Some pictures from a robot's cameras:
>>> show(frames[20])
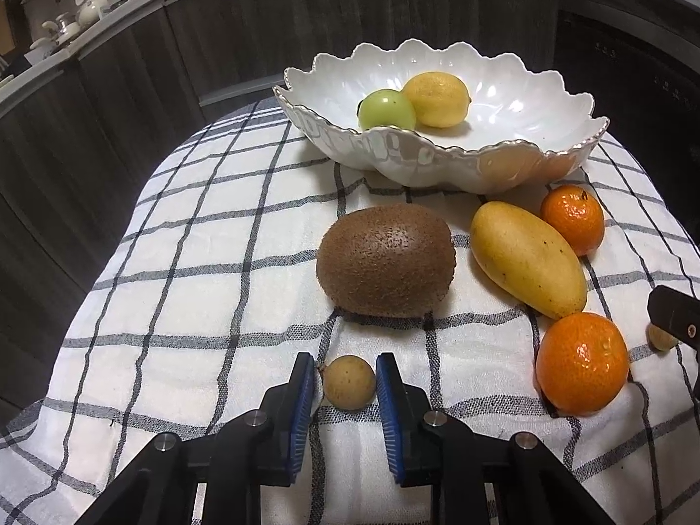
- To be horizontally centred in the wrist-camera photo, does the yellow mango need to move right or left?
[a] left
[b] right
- a
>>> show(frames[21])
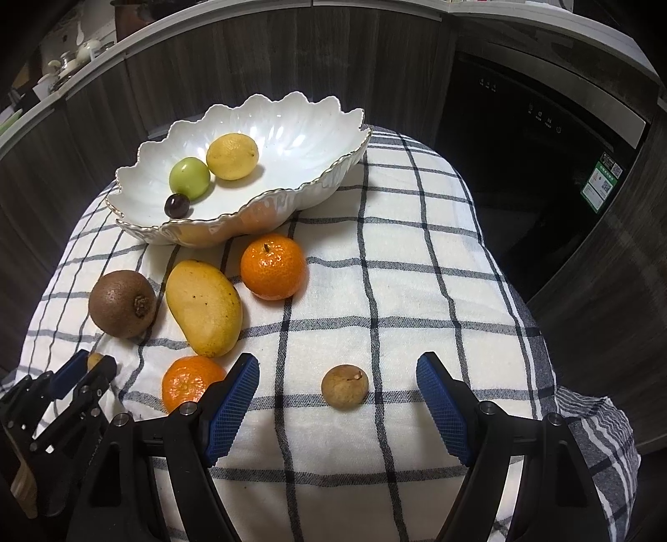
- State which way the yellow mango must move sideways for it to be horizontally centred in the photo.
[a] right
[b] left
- a
